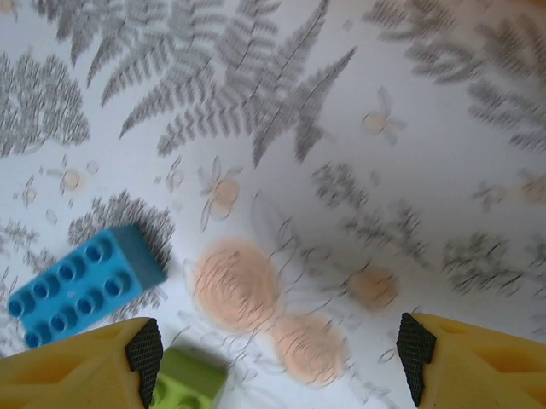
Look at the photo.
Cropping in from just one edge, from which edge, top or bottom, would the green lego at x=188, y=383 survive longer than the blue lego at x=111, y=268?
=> Top
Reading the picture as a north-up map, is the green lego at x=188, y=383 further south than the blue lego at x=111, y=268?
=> Yes
